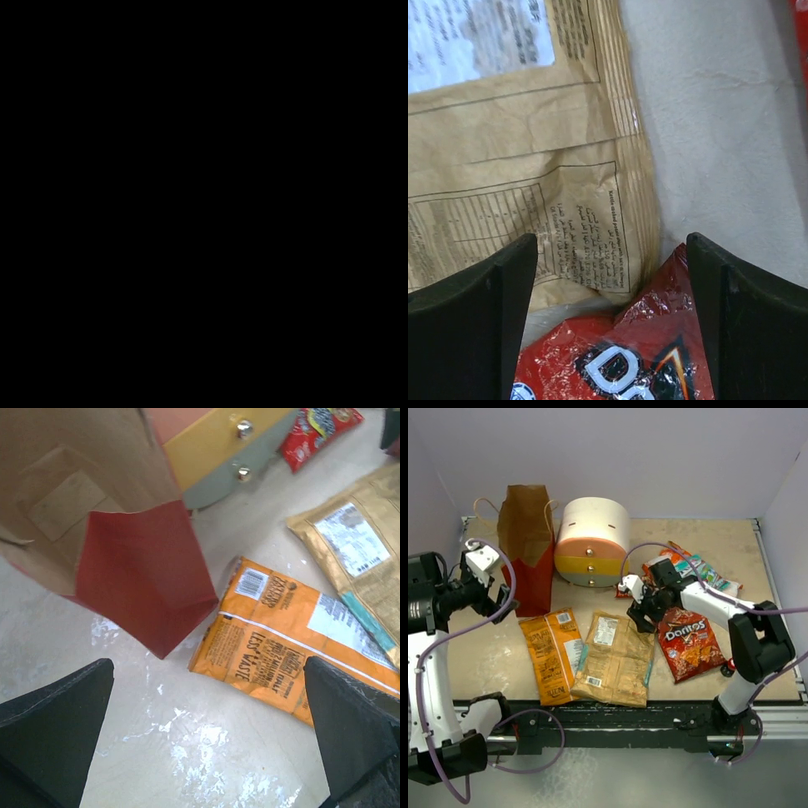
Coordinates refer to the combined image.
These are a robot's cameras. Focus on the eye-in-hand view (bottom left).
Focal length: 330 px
The gripper needs to line up with the orange bag at 288,649; what side-to-side move does that take? Right: 3.5 inches
fingertips to the orange bag at 288,649, forward component along the gripper's axis only? 6.1 inches
